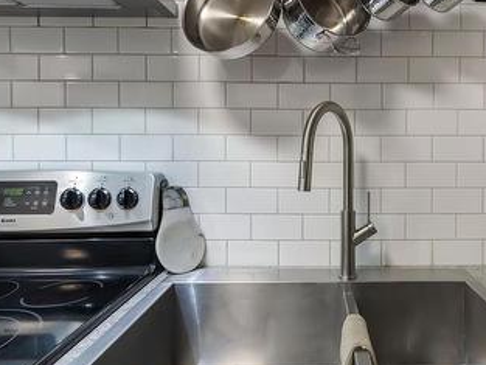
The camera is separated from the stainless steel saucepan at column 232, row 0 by 5.1 feet.
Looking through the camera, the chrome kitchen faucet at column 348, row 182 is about 4.8 feet away.
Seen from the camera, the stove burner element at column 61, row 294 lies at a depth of 4.4 feet.
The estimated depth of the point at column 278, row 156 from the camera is 5.2 feet.
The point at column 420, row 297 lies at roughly 4.9 feet from the camera.
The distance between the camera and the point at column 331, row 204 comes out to 5.3 feet.
